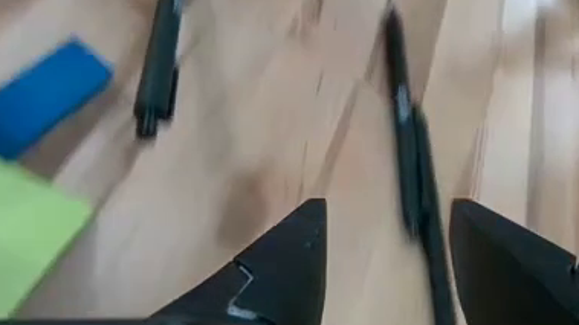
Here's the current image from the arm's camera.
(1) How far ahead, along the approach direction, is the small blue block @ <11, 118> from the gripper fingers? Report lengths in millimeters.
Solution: Approximately 58 mm.
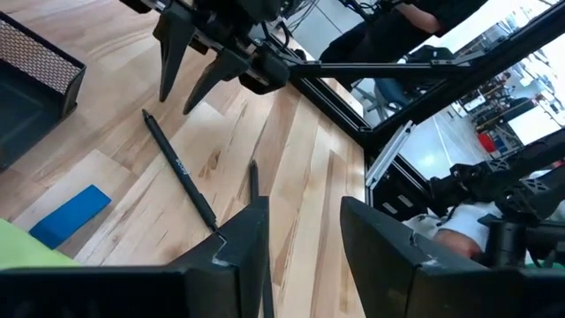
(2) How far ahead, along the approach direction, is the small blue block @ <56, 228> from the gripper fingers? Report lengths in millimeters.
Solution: Approximately 72 mm.
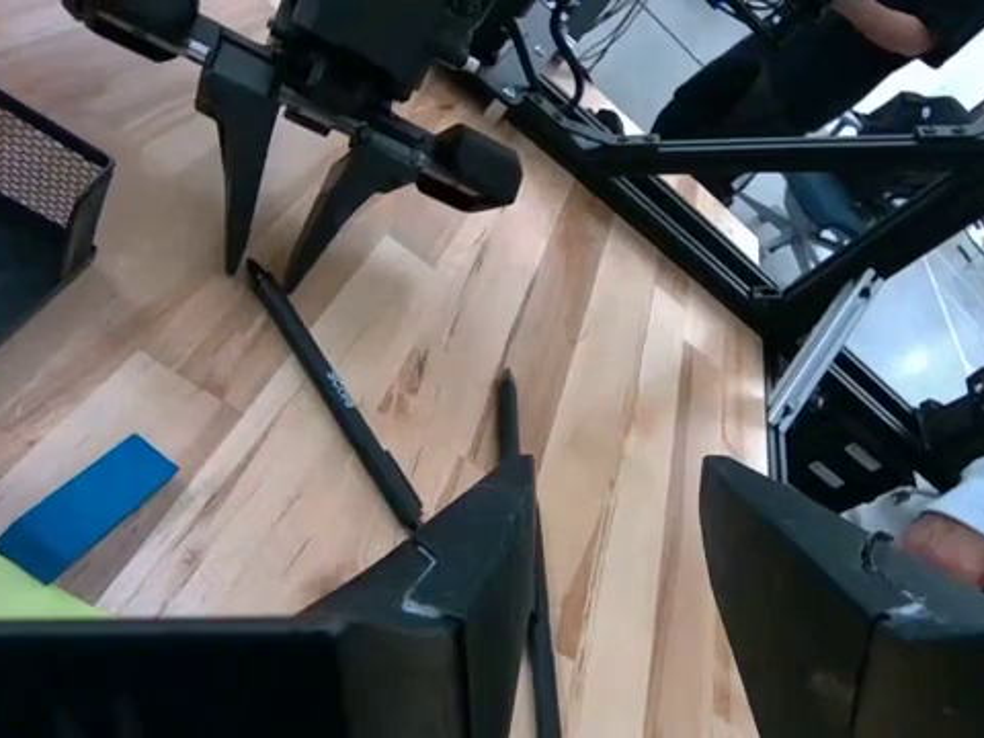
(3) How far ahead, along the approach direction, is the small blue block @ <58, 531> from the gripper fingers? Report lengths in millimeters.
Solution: Approximately 74 mm.
